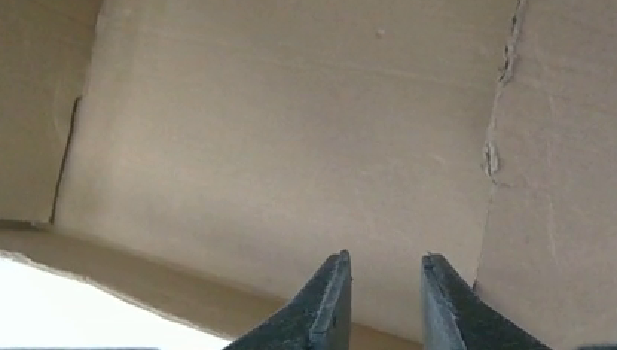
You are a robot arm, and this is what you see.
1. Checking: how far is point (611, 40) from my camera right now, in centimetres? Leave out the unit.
15.3
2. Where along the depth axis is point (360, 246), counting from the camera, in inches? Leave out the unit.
10.0
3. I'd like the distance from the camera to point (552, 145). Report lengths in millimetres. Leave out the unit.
155
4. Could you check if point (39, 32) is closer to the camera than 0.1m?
nope
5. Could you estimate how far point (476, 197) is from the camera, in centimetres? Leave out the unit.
23.9
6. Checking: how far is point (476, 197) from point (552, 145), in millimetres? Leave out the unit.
86
